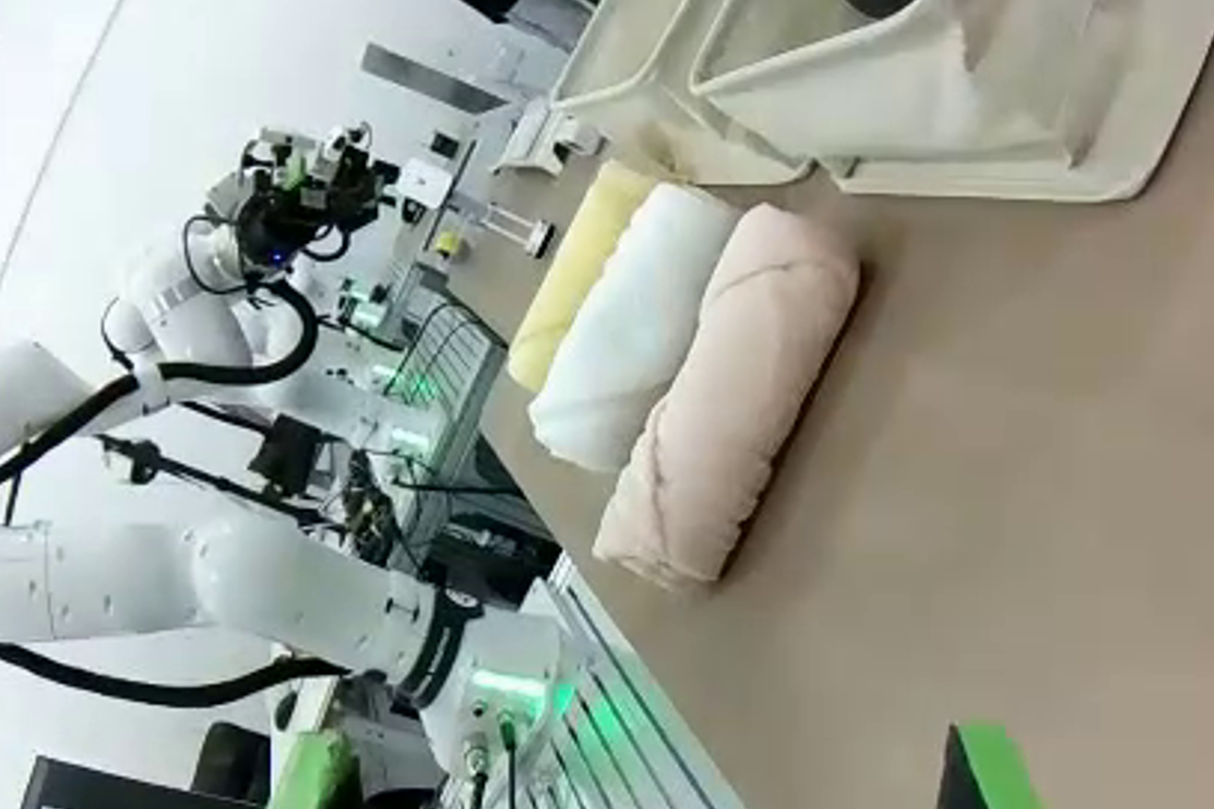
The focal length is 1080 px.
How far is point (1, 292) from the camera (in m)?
3.84
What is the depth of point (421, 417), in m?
2.27
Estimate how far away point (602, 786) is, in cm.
94.7
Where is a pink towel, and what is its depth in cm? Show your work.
Position in the image: (730, 432)
Edges: (649, 578), (817, 219)
Size in the image = sqrt((817 - 649)**2 + (578 - 219)**2) = 396 px
True size ~ 21.4 cm
Distance = focal length * true size / size in the image = 1080 * 21.4 / 396 = 58.4 cm
